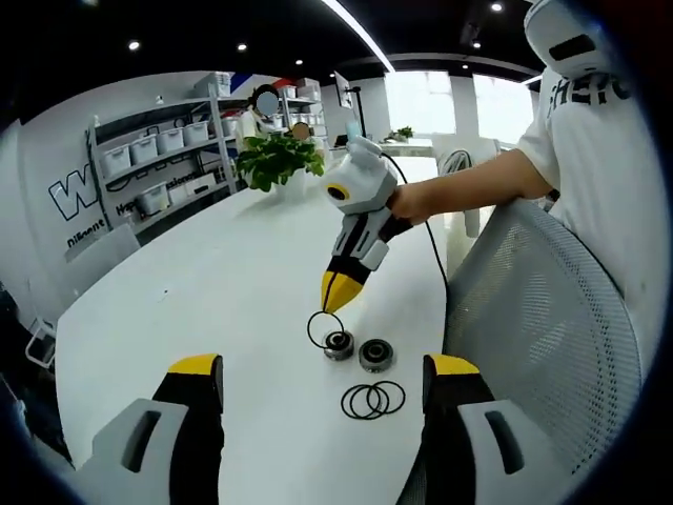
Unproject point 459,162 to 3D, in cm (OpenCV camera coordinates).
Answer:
(56.8, -42.1, 81.6)

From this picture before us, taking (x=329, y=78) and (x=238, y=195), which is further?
(x=329, y=78)

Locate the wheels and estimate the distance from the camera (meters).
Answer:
[376,356], 0.241 meters

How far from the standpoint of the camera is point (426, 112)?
4.141 metres

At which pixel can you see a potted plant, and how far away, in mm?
(276, 160), 796 mm

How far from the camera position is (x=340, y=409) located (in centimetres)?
20.5

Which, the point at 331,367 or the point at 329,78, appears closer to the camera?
the point at 331,367

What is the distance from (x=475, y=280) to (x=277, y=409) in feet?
1.058

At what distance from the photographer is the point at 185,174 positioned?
2.258 meters

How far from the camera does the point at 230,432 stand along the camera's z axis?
0.179 m

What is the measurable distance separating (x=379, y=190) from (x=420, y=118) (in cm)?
557.8

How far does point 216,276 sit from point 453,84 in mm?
5988

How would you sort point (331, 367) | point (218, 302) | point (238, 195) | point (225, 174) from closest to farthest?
point (331, 367) < point (218, 302) < point (238, 195) < point (225, 174)

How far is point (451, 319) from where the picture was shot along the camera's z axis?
12.09 inches

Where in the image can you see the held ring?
(325,326)

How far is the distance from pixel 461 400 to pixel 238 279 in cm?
46.8

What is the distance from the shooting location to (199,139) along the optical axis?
181.8 centimetres

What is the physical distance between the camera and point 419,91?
3932 mm

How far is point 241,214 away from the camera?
2.856 feet

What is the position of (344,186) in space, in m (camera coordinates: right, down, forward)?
(0.013, -0.075, 0.231)
